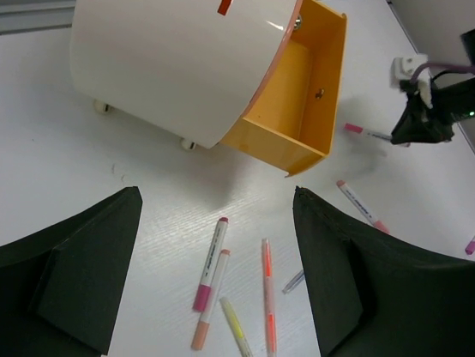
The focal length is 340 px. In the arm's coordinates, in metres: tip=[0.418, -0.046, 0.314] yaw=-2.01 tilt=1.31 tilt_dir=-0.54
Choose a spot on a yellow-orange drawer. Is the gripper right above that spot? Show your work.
Yellow-orange drawer: pixel (303, 107)
Where the gripper would land: (136, 265)
Error right in the image ~ 0.191 m
Error up in the image ~ 0.199 m
Image right, in the arm's axes = (cos(yaw), sin(yaw)) = (cos(-2.01), sin(-2.01)) = (-0.425, -0.905)
Image up, in the arm's axes = (-sin(yaw), cos(yaw)) = (0.905, -0.425)
Move = error right * image right + error up * image up = 0.191 * (-0.425, -0.905) + 0.199 * (0.905, -0.425) = (0.099, -0.257) m
New position = tip + move = (0.418, -0.046) + (0.099, -0.257) = (0.517, -0.303) m
Length of the move = sqrt(0.099**2 + (-0.257)**2) = 0.275 m
Lined up (within 0.02 m)? 0.275 >= 0.02, so no
